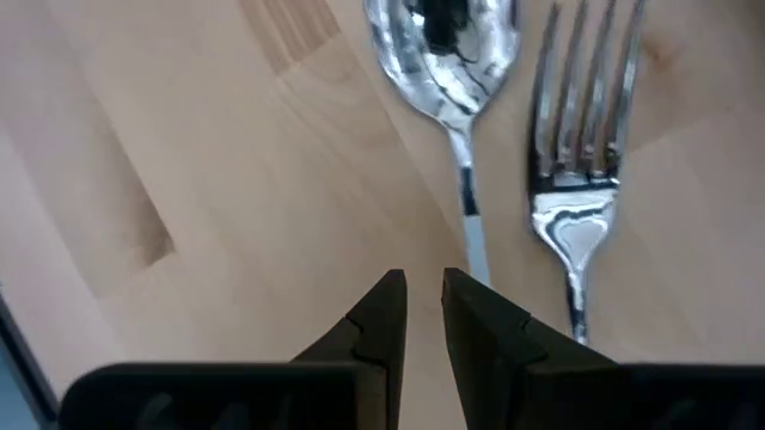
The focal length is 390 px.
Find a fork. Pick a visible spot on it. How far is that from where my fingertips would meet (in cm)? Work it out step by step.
Where the fingertips would meet: at (423, 281), depth ≈ 10.9 cm
Fork: at (575, 154), depth ≈ 10.8 cm
Ahead = object depth - fingertip depth = 10.8 - 10.9 = -0.1 cm
Right of the fingertips ≈ 4.3 cm
Down from the fingertips ≈ -3.6 cm
Total distance = sqrt(ahead^2 + right^2 + down^2) = sqrt((-0.1)^2 + 4.3^2 + (-3.6)^2) = 5.6 cm
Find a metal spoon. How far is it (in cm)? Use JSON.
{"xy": [447, 41], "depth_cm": 11.0}
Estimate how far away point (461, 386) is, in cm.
8.8
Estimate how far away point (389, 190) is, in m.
0.12
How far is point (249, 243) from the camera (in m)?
0.13
